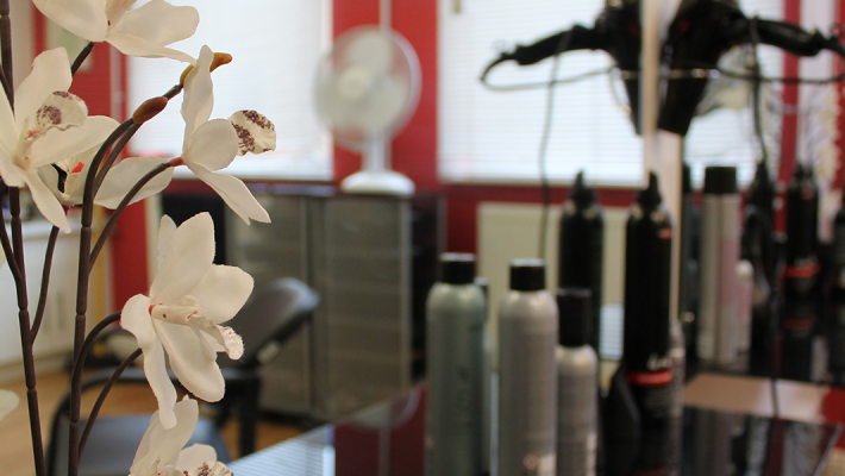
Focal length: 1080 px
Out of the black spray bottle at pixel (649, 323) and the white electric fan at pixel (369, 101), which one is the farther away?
The white electric fan is further away.
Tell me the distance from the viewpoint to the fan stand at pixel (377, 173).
Roughly 102 inches from the viewpoint.
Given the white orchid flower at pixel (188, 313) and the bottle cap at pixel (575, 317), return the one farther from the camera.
The bottle cap is further away.
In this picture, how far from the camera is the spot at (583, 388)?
About 36 inches from the camera.
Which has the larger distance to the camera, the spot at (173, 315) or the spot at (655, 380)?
That's the spot at (655, 380).
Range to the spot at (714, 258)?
51 inches.
